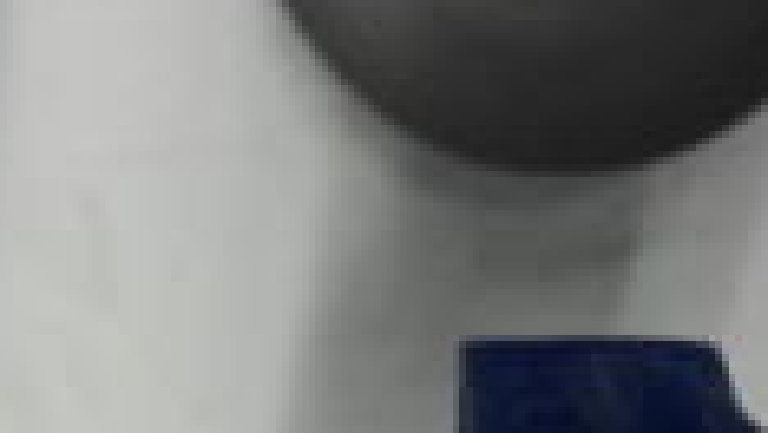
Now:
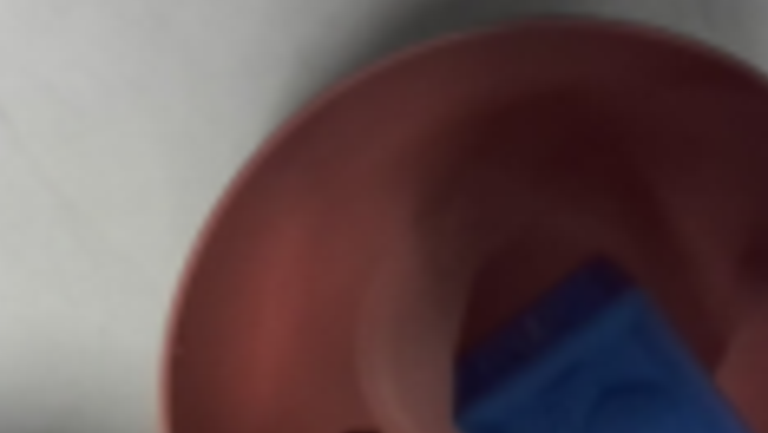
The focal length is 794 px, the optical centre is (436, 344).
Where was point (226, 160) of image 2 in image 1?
out of view
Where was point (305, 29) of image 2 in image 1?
out of view
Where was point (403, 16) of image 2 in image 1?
out of view
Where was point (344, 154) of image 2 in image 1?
out of view
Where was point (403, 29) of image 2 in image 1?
out of view
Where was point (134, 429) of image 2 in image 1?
out of view
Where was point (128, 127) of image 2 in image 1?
out of view
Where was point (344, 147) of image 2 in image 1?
out of view
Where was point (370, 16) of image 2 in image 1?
out of view
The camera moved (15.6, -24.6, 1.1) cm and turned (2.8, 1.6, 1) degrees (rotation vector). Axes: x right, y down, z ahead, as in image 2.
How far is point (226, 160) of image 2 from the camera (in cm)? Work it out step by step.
In image 1: out of view, so can't triangulate
Depth by eye: about 22.3 cm
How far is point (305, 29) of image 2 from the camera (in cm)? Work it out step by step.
In image 1: out of view, so can't triangulate
Depth by eye: about 21.6 cm
